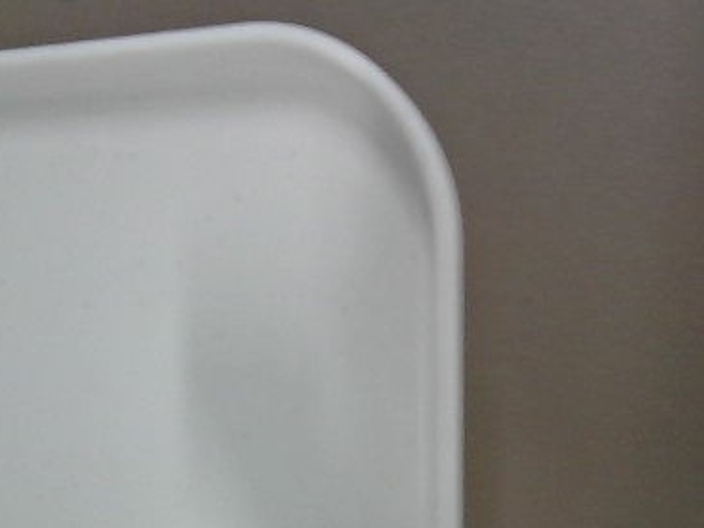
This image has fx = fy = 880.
What is the distance between the camera and the surface at (463, 48)? Report lengths in centimetres. Round it. About 21 centimeters from the camera.
What distance separates the cream tray at (44, 423) from the camera? Report lengths in centimetres. Round it. Maybe 20 centimeters.
distance from camera to the surface at (486, 352)? Report lengths in centimetres. Round it. Depth: 22 centimeters.
In three-dimensional space, how far apart are the surface at (50, 110) and the cream tray at (44, 423)? Report lengths in centimetres. Round it. Close to 7 centimeters.
Between the surface at (486, 352) and the surface at (595, 314), what's the distance? Report lengths in centimetres. Round it. 3 centimeters
